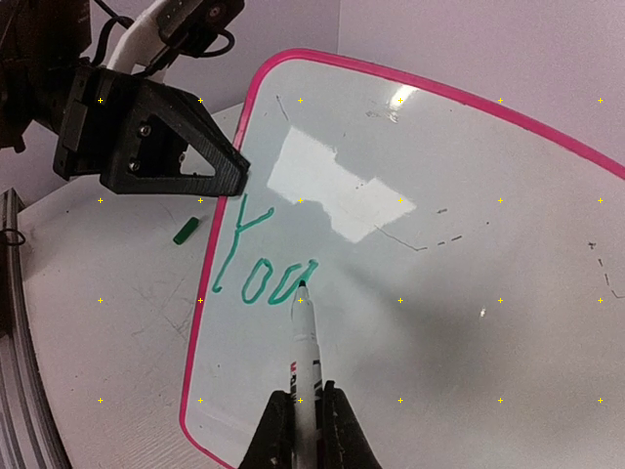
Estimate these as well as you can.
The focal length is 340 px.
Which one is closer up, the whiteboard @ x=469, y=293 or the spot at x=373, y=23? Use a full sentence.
Comparing how far the whiteboard @ x=469, y=293 and the spot at x=373, y=23 are from the camera, the nearer is the whiteboard @ x=469, y=293.

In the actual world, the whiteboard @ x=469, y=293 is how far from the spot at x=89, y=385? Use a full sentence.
Measured point to point, the whiteboard @ x=469, y=293 and the spot at x=89, y=385 are 0.366 m apart.

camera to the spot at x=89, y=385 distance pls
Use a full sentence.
The scene depth at the spot at x=89, y=385 is 0.287 m.

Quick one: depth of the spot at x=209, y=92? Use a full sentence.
From the lens, the spot at x=209, y=92 is about 0.631 m away.

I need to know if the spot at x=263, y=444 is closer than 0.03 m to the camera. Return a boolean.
false

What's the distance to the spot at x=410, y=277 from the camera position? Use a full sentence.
The spot at x=410, y=277 has a depth from the camera of 0.149 m.

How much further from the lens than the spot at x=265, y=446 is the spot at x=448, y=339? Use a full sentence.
The offset in depth of the spot at x=448, y=339 relative to the spot at x=265, y=446 is 0.083 m.

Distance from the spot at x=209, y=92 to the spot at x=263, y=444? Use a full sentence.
Going straight from the spot at x=263, y=444 to the spot at x=209, y=92 covers 0.689 m.

